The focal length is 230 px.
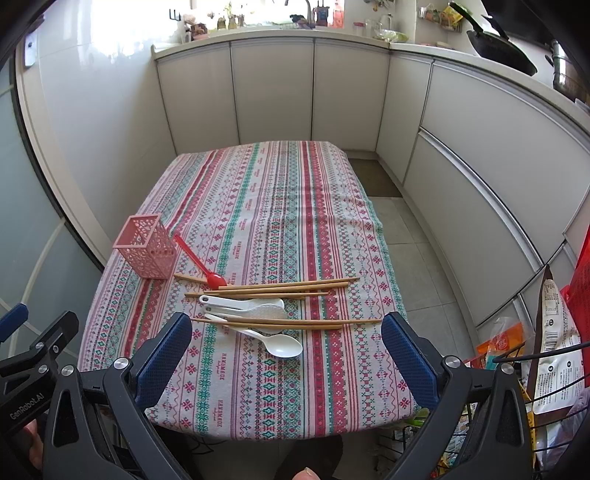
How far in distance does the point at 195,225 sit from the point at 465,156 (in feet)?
2.706

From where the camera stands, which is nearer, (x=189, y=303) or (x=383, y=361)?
(x=383, y=361)

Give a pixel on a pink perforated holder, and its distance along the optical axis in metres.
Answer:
(147, 252), 0.316 metres

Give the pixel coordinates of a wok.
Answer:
(501, 48)

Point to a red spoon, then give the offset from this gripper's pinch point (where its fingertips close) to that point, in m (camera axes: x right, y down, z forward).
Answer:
(201, 266), offset (-0.163, -0.005, 0.270)

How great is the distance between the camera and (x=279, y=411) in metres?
0.250

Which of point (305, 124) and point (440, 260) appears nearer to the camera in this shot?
point (440, 260)

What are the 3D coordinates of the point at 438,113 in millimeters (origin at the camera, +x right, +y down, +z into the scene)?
(566, -510, 594)

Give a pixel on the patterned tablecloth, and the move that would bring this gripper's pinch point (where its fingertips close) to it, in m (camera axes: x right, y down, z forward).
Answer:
[257, 398], offset (-0.043, 0.168, 0.132)

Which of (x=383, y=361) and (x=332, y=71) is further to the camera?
(x=332, y=71)

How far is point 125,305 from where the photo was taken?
341 millimetres

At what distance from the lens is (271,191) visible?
0.557m

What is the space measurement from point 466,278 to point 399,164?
0.661 meters

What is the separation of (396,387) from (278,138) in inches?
49.31

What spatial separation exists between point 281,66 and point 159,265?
1072 millimetres

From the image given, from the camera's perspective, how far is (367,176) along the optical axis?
1197 mm

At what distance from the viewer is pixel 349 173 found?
24.07 inches

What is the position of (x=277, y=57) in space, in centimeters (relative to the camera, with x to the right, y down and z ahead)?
(-5.5, -93.8, 80.7)

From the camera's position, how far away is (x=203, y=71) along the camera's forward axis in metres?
0.823

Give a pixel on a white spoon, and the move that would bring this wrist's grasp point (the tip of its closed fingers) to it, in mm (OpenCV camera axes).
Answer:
(281, 345), offset (-10, 101, 177)

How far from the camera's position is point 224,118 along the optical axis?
3.440ft

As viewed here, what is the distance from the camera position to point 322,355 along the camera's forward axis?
0.304 metres
